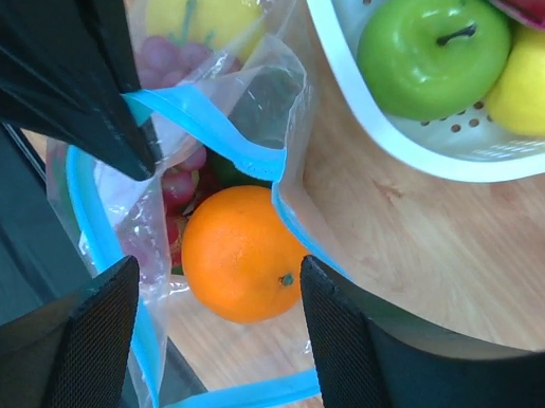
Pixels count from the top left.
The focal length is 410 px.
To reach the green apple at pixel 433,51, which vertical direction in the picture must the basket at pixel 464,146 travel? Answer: Up
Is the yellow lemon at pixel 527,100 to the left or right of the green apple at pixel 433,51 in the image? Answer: Right
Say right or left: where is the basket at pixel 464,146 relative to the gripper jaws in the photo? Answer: Right
